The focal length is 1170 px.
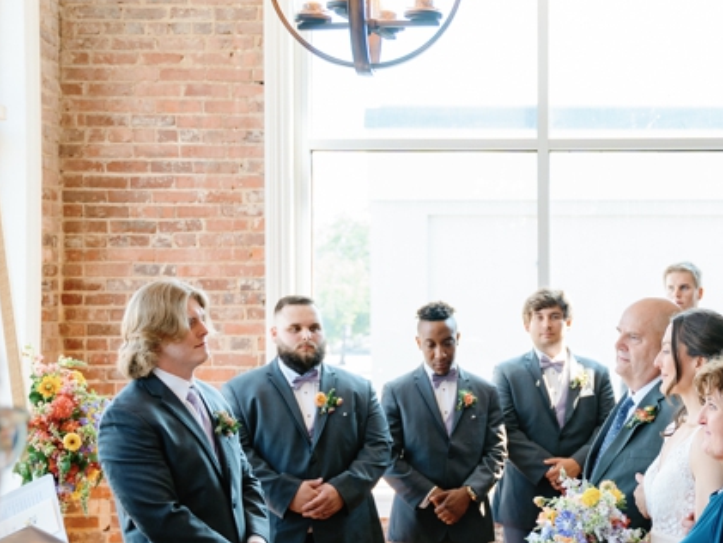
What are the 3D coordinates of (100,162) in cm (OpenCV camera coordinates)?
(-123, -52, 595)

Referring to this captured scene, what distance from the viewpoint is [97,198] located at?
234 inches

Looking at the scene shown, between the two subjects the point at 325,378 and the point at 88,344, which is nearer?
the point at 325,378

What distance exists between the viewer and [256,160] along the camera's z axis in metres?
5.86

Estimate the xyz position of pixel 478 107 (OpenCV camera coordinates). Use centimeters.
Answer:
(60, -83, 598)

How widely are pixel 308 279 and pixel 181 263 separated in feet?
2.02

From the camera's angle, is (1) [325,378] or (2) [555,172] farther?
(2) [555,172]

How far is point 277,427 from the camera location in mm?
4607

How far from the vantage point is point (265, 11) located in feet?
19.1

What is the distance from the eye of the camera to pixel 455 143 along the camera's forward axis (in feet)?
19.6

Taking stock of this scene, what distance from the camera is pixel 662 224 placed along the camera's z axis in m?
5.84

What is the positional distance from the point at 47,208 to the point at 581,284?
8.46ft

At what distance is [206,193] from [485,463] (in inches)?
76.2

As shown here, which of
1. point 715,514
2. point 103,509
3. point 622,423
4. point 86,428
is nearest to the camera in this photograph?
point 715,514

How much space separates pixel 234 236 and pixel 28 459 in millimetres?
1727

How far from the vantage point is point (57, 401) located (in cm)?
462

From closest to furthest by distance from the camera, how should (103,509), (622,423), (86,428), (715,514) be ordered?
(715,514) → (622,423) → (86,428) → (103,509)

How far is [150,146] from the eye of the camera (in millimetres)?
5927

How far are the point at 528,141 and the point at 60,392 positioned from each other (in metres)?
2.59

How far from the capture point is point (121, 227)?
5.92 metres

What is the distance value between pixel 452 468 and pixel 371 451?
0.45m

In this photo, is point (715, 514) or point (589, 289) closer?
point (715, 514)

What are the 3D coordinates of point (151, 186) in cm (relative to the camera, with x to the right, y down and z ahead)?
(-99, -41, 592)
